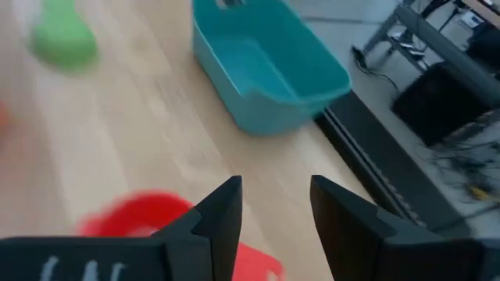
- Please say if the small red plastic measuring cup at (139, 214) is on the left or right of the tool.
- Confirmed: left.
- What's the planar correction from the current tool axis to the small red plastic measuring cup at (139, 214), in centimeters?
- The gripper should go 9.5 centimeters to the left and 6.3 centimeters down.
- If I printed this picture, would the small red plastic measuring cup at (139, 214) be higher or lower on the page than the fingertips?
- The small red plastic measuring cup at (139, 214) is lower in the picture.
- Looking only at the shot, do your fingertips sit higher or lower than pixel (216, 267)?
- In the shot, the fingertips appear higher than pixel (216, 267).
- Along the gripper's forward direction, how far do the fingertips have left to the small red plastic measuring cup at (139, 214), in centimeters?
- Roughly 6.3 centimeters ahead of the tips.
